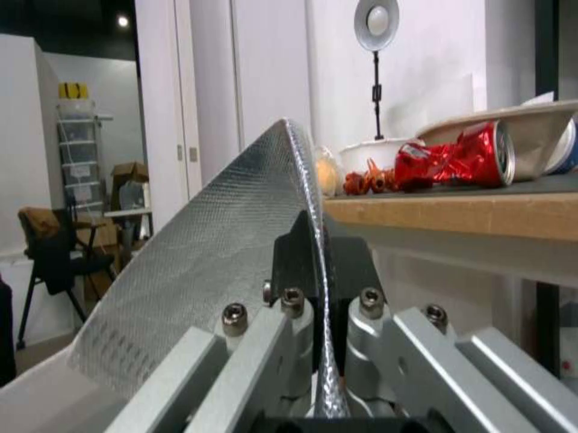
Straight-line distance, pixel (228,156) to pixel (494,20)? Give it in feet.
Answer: about 3.4 feet
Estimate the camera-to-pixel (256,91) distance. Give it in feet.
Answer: about 4.7 feet
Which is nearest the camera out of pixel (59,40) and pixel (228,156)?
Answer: pixel (228,156)
